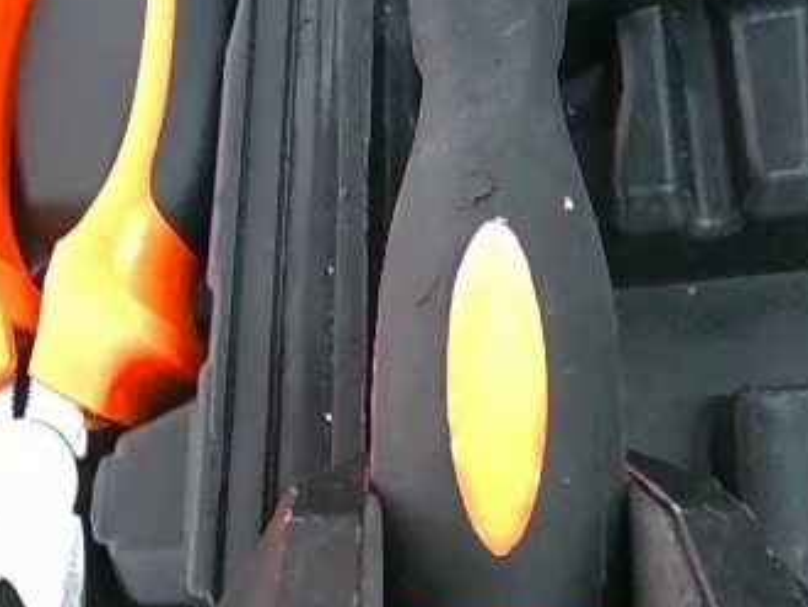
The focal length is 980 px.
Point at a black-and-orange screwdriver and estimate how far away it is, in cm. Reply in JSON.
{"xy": [499, 409], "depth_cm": 8.2}
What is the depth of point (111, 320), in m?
0.120
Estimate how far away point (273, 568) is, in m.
0.074
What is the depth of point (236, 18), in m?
0.129
